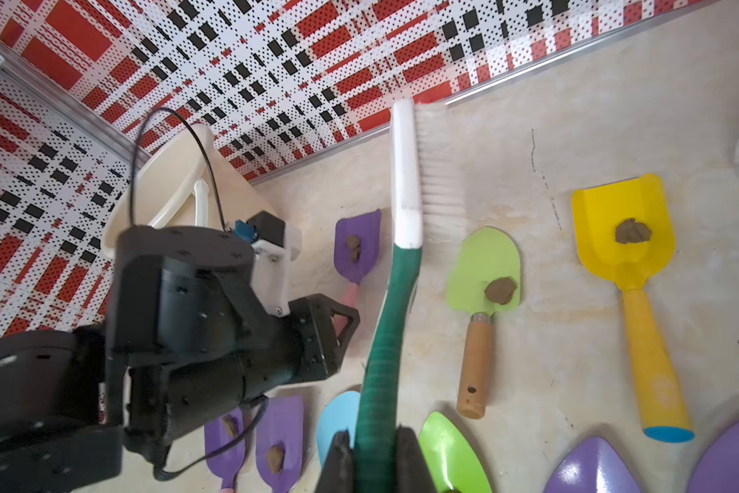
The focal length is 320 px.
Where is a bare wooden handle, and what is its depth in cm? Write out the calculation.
Location: (478, 344)
Edges: (469, 417), (484, 313)
Size in the image = sqrt((484 - 469)**2 + (417 - 313)**2) = 105 px
Real size ~ 9.2 cm
Depth = focal length * real size / size in the image = 320 * 9.2 / 105 = 28.0 cm
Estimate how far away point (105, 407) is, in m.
0.17
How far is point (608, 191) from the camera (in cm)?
29.9
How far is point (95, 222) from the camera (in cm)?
66.5
